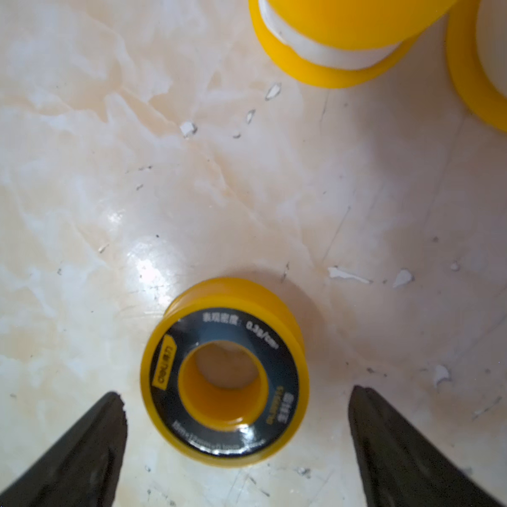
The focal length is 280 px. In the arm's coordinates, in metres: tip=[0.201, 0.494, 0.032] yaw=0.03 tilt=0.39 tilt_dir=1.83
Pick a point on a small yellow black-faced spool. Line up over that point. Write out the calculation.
Small yellow black-faced spool: pixel (227, 426)
Where the gripper would land: (242, 408)
Offset right in the picture ≈ -0.004 m
Offset up in the picture ≈ -0.004 m
Picture right, in the arm's axes = (cos(yaw), sin(yaw)) = (cos(0.03), sin(0.03)) = (1.000, 0.030)
Picture up, in the arm's axes = (-sin(yaw), cos(yaw)) = (-0.030, 1.000)
Move = offset right × picture right + offset up × picture up = -0.004 × (1.000, 0.030) + (-0.004) × (-0.030, 1.000) = (-0.004, -0.004) m
New position = tip + move = (0.201, 0.494) + (-0.004, -0.004) = (0.197, 0.490) m
Distance to move = √((-0.004)² + (-0.004)²) = 0.006 m
Already lined up (within 0.02 m)? 0.006 < 0.02, so yes
